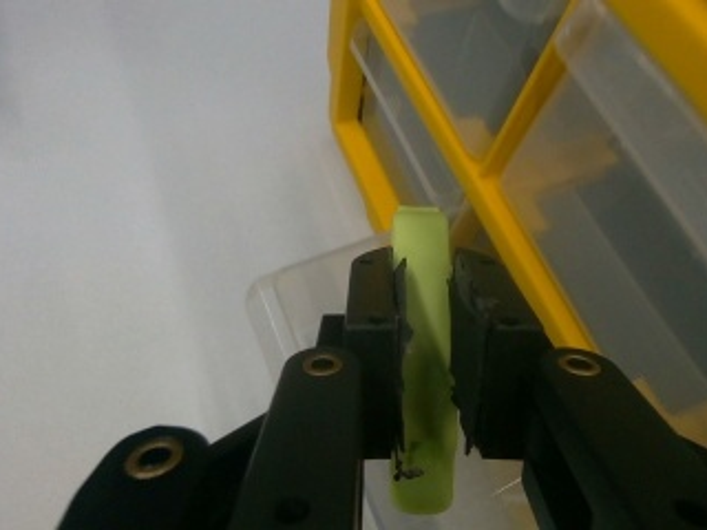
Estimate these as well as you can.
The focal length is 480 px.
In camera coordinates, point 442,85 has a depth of 19.8 cm.
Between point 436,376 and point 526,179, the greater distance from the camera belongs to point 526,179.
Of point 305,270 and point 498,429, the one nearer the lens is point 498,429.
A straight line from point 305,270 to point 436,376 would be 10.5 cm long.
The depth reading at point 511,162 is 17.4 cm.
